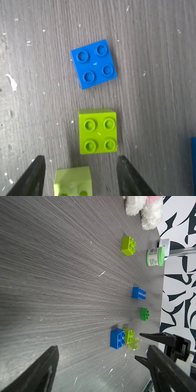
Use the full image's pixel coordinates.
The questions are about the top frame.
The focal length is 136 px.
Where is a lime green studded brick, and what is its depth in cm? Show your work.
Location: (97, 131)
Edge pixels: (79, 132), (116, 130)
Size in pixels = √((116 - 79)² + (132 - 130)²) = 37 px
Real size ≈ 3.1 cm
Distance from the camera = focal length · real size / size in pixels = 136 · 3.1 / 37 = 11.4 cm
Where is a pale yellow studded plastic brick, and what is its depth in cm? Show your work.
Location: (73, 185)
Edge pixels: (54, 188), (91, 185)
Size in pixels = √((91 - 54)² + (188 - 185)²) = 37 px
Real size ≈ 3.1 cm
Distance from the camera = focal length · real size / size in pixels = 136 · 3.1 / 37 = 11.4 cm
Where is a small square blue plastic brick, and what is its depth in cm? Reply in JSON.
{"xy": [93, 64], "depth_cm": 11.1}
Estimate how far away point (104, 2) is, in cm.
12.9
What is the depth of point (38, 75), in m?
0.127
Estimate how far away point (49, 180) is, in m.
0.130
